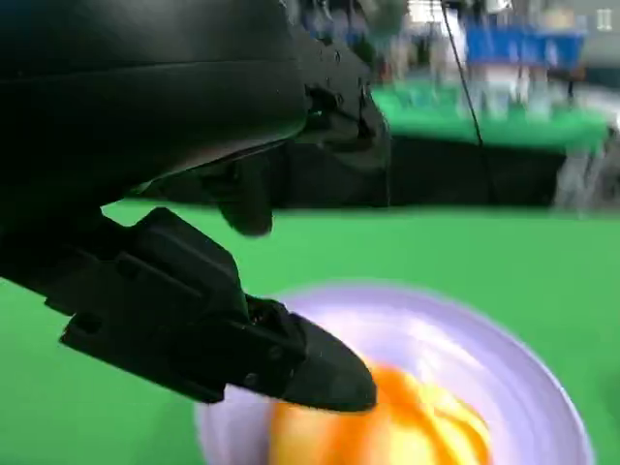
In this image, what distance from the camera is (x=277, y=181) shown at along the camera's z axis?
812 millimetres

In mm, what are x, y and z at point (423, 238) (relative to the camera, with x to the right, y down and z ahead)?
(123, 5, 433)

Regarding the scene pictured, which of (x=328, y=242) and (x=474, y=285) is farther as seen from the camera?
(x=328, y=242)

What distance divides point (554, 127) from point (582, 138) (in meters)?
0.063

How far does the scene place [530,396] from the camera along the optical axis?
21.7cm

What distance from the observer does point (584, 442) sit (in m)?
0.180

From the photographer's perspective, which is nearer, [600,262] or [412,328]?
[412,328]

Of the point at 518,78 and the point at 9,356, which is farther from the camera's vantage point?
the point at 518,78

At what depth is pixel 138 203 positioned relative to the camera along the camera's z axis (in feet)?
1.755

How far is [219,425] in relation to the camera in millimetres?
187

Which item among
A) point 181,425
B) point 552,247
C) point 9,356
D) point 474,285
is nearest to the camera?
point 181,425

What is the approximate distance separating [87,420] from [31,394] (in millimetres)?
48

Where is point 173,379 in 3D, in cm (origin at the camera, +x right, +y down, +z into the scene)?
(-3.3, 3.4, 8.9)

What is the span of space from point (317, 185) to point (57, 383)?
64.1cm

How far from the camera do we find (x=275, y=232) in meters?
0.450

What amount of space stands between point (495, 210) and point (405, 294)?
64.7cm

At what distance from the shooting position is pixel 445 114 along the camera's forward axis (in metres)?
0.785

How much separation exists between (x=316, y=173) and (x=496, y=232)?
43.8 centimetres

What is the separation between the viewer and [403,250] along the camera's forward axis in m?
0.407

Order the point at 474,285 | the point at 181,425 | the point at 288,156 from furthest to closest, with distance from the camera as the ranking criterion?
the point at 288,156
the point at 474,285
the point at 181,425

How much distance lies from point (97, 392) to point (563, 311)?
0.343 metres

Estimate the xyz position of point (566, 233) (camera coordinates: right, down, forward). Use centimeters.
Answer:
(29.8, 0.0, 44.9)

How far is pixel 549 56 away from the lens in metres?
0.790
